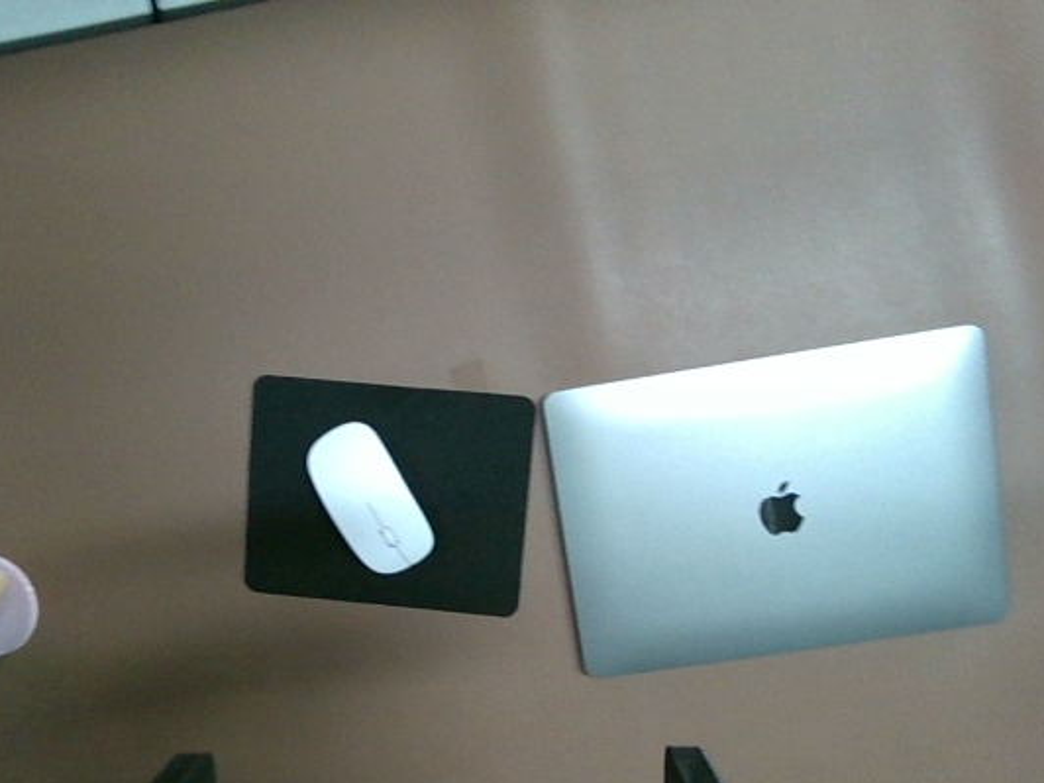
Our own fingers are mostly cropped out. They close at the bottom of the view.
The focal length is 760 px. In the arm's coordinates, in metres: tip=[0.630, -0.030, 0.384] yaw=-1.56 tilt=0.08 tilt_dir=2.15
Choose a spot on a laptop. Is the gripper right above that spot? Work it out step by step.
Laptop: pixel (793, 501)
Spot straight below the gripper: (515, 495)
Offset right in the image ≈ 0.195 m
Offset up in the image ≈ -0.006 m
Image right, in the arm's axes = (cos(yaw), sin(yaw)) = (cos(-1.56), sin(-1.56)) = (0.011, -1.000)
Image up, in the arm's axes = (-sin(yaw), cos(yaw)) = (1.000, 0.011)
Move = offset right * image right + offset up * image up = 0.195 * (0.011, -1.000) + (-0.006) * (1.000, 0.011) = (-0.004, -0.195) m
Target = tip + move = (0.630, -0.030) + (-0.004, -0.195) = (0.626, -0.225) m
Distance to move = sqrt((-0.004)^2 + (-0.195)^2) = 0.195 m
Lined up (within 0.02 m)? 0.195 >= 0.02, so no
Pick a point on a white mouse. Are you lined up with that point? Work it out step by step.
White mouse: pixel (362, 489)
Spot straight below the gripper: (515, 495)
Offset right in the image ≈ -0.106 m
Offset up in the image ≈ 0.008 m
Image right, in the arm's axes = (cos(yaw), sin(yaw)) = (cos(-1.56), sin(-1.56)) = (0.011, -1.000)
Image up, in the arm's axes = (-sin(yaw), cos(yaw)) = (1.000, 0.011)
Move = offset right * image right + offset up * image up = -0.106 * (0.011, -1.000) + 0.008 * (1.000, 0.011) = (0.007, 0.106) m
Target = tip + move = (0.630, -0.030) + (0.007, 0.106) = (0.637, 0.076) m
Distance to move = sqrt(0.007^2 + 0.106^2) = 0.106 m
Lined up (within 0.02 m)? 0.106 >= 0.02, so no
